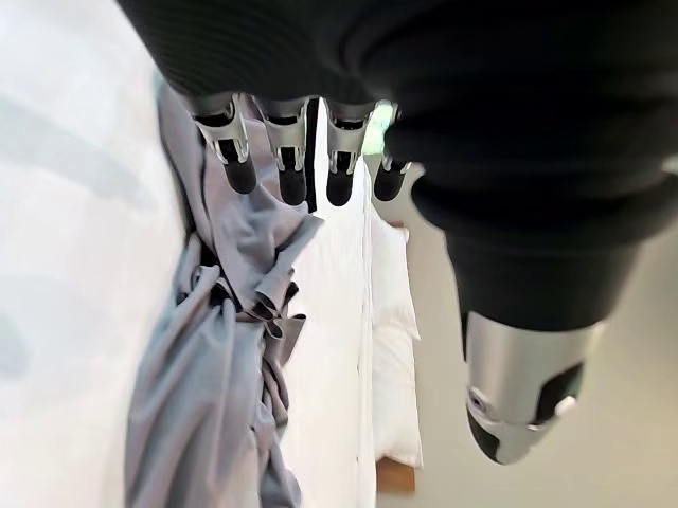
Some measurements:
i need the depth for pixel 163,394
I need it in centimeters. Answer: approx. 20.5 cm
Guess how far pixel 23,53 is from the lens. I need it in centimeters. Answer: approx. 15.9 cm
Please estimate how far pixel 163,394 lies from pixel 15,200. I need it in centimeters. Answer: approx. 12.7 cm
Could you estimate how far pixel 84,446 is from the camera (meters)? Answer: approx. 0.169 m
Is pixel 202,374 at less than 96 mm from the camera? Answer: no
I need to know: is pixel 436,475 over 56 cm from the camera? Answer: yes
